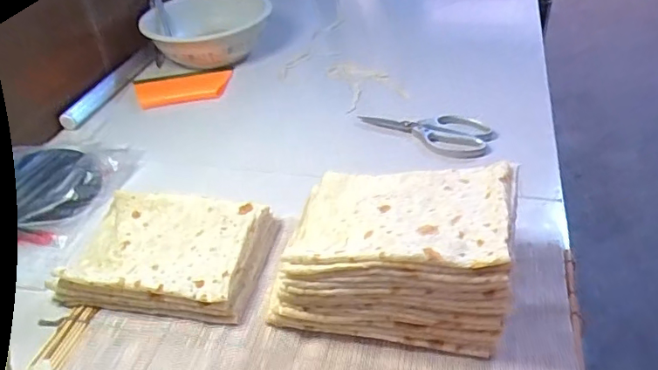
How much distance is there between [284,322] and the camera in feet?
1.756

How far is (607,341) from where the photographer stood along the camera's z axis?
1518mm

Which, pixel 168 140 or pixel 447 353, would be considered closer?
pixel 447 353

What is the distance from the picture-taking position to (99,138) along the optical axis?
2.602 ft

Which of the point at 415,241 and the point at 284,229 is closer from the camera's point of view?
the point at 415,241

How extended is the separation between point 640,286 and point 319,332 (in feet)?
5.017

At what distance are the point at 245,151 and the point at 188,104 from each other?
14.9 centimetres

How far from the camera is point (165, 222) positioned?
0.630m

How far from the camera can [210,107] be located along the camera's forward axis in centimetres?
84.3

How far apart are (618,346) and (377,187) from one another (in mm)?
1311

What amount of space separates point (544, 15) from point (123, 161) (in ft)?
6.959

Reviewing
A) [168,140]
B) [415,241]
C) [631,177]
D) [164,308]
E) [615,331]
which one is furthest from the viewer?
[631,177]

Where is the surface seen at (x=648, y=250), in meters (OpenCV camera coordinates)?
(1.062, 0.216, 1.751)

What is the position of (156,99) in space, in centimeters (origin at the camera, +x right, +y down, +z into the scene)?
(-28.6, -14.3, 87.6)

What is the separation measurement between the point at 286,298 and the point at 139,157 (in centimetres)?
37.9

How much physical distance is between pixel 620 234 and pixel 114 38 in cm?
167.1

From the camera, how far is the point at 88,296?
56.7 centimetres

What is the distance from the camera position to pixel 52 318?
570 mm

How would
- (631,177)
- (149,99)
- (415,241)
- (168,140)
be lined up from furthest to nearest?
(631,177), (149,99), (168,140), (415,241)

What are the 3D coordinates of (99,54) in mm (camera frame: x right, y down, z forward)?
(-400, -228, 920)

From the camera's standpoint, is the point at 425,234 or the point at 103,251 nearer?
the point at 425,234

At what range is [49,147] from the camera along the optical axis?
75.6 cm

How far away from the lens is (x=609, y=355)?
1501 millimetres
